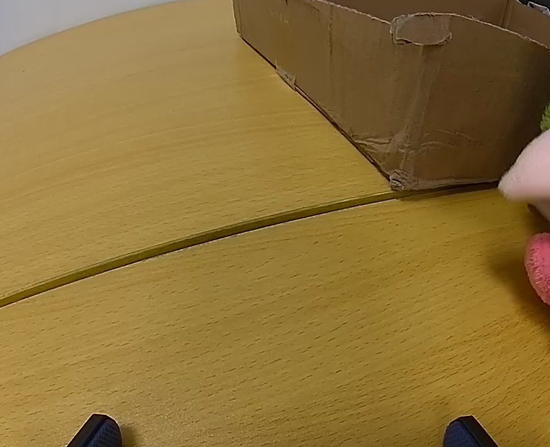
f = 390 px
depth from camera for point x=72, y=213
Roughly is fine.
Approx. 17 centimeters.
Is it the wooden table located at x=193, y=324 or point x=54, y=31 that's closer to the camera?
The wooden table located at x=193, y=324.
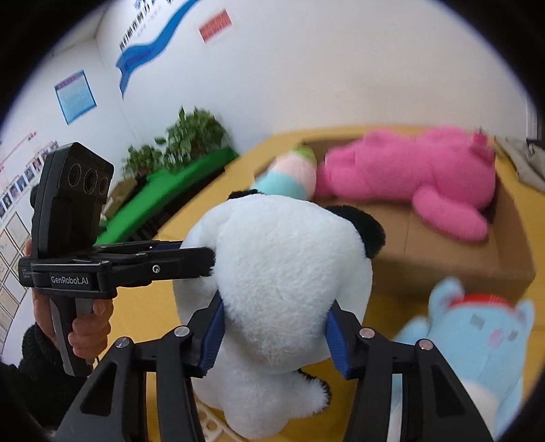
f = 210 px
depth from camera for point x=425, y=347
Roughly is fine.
Approx. 6 centimeters.
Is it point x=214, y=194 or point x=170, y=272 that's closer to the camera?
Point x=170, y=272.
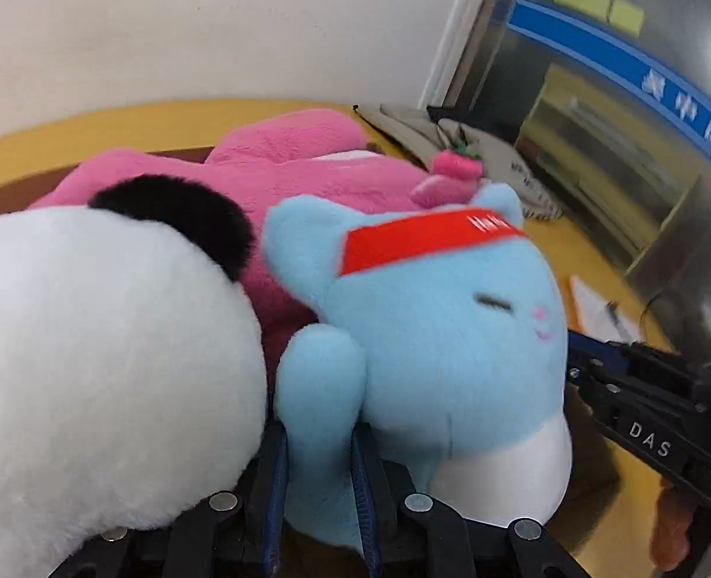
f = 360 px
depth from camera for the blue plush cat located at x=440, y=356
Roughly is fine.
Approx. 10 centimeters.
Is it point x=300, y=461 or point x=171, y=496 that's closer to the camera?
Point x=171, y=496.
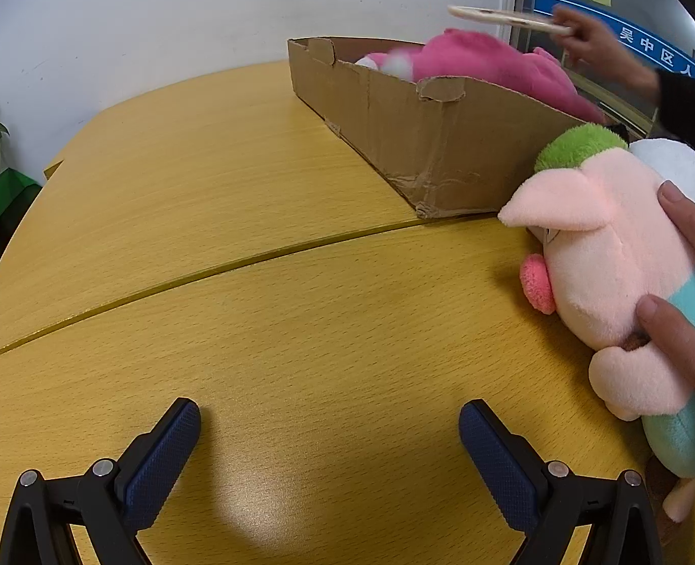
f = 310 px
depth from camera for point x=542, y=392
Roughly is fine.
Approx. 11 centimeters.
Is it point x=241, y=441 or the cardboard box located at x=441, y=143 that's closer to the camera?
Point x=241, y=441.
